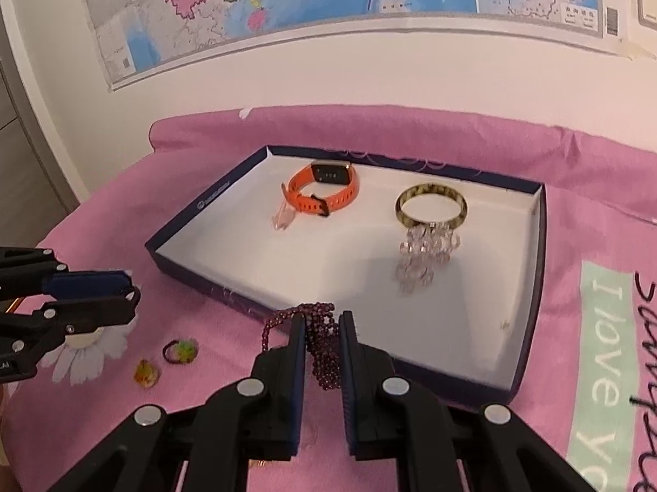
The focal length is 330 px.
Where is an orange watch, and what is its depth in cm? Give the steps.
Pixel: (327, 172)
Endpoints: (290, 205), (355, 170)
Apparent size = √((355 − 290)² + (205 − 170)²) = 74 px
Real size ≈ 7.0 cm
Depth = focal length × real size / apparent size = 330 × 7.0 / 74 = 31.2 cm
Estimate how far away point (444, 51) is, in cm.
29.3
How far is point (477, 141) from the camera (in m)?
0.317
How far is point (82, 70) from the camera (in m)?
0.652
